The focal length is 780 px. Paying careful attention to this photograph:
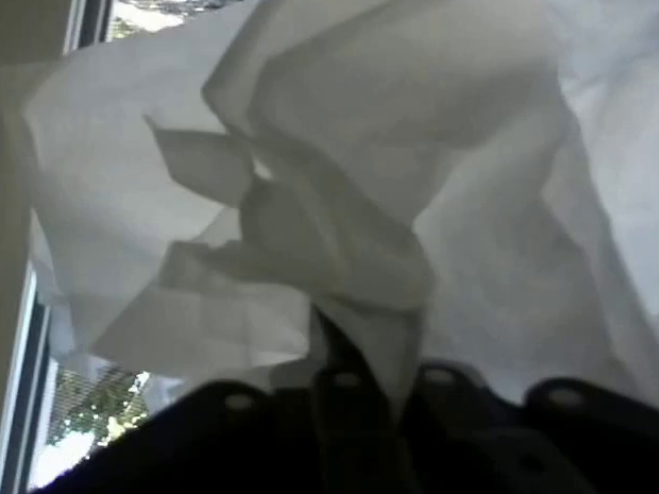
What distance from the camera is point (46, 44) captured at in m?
0.22

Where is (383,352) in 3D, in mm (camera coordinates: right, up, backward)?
(9, -19, -141)

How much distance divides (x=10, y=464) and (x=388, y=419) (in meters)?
0.17

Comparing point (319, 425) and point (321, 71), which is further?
point (321, 71)

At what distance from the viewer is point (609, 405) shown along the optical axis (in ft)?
0.41

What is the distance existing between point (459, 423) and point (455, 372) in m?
0.02

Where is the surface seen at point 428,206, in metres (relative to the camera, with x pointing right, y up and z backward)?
(0.018, 0.008, -0.153)

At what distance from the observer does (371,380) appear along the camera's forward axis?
0.13 meters

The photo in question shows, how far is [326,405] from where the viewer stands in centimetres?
12.0

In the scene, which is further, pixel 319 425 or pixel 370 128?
pixel 370 128

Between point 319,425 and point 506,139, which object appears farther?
point 506,139

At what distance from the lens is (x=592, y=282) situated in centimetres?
15.4

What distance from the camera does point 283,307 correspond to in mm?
165

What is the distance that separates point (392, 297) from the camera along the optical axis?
0.15 m

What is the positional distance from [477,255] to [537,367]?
0.03 m

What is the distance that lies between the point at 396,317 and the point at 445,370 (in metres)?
0.02

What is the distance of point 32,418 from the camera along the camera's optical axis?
240mm

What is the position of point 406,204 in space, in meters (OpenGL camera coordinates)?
(0.014, 0.008, -0.150)

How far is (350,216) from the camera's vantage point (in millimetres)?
151

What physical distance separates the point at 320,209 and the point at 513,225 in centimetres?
3.6

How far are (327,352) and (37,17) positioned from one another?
140mm
